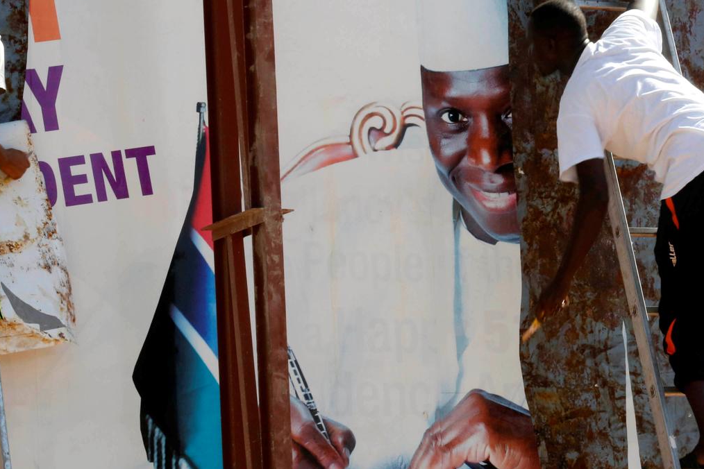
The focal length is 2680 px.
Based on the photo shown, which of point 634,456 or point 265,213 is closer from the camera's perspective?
point 265,213

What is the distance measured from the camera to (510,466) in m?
10.7

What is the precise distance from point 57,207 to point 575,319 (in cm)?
235

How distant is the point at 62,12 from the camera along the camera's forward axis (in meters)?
10.1

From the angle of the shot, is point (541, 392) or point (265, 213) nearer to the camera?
point (265, 213)

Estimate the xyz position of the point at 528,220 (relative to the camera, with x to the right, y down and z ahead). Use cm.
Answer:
(72, -6, 1101)

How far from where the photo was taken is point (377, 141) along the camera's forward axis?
35.2 feet

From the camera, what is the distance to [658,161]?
973 centimetres

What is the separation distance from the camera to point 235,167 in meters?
9.61

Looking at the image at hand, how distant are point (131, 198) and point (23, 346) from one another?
815 mm

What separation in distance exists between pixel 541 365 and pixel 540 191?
0.73 m

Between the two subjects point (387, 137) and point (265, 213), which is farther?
point (387, 137)

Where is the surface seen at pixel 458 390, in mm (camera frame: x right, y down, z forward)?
(422, 617, 10626)

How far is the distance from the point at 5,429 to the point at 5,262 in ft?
2.84

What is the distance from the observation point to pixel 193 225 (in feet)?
33.4

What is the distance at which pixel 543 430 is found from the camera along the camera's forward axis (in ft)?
35.4

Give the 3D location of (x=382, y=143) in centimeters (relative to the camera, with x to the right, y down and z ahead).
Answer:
(12, -36, 1073)

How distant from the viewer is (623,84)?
9.74 m

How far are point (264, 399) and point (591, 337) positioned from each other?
89.9 inches

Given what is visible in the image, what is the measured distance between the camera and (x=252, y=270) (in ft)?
32.5

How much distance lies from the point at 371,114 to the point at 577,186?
93 cm
